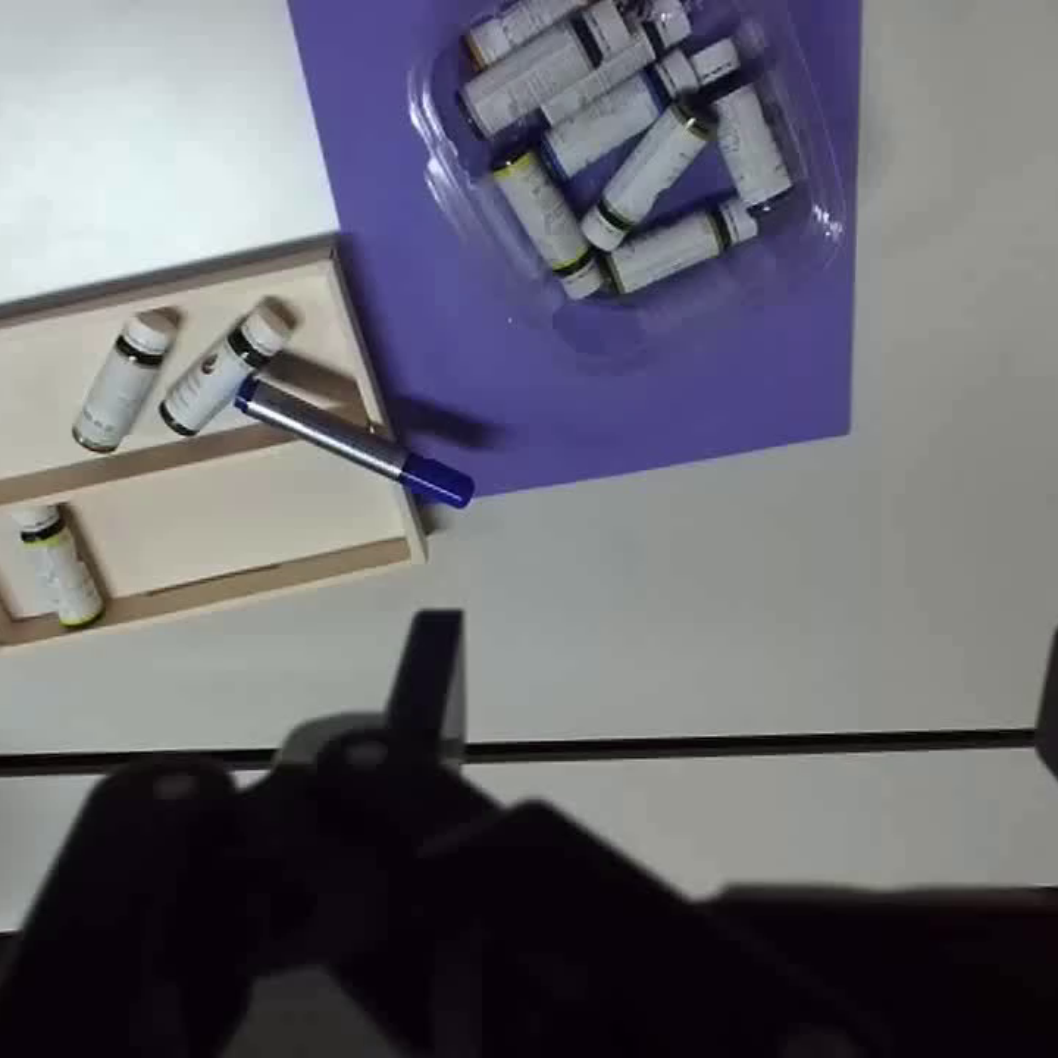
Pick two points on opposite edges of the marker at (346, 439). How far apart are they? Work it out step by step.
Physical size ≈ 12.9 cm
Edge pixels: (239, 388), (471, 499)
Size in pixels = √((471 - 239)² + (499 - 388)²) = 257 px
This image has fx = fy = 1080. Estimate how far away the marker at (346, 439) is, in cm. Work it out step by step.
Distance = focal length × physical size / size in pixels = 1080 × 12.9 / 257 = 54.2 cm
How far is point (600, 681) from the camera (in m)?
0.712
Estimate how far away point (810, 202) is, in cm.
52.5
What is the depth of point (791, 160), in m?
0.509
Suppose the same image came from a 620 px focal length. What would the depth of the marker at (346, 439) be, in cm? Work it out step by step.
Distance = focal length × physical size / size in pixels = 620 × 12.9 / 257 = 31.1 cm
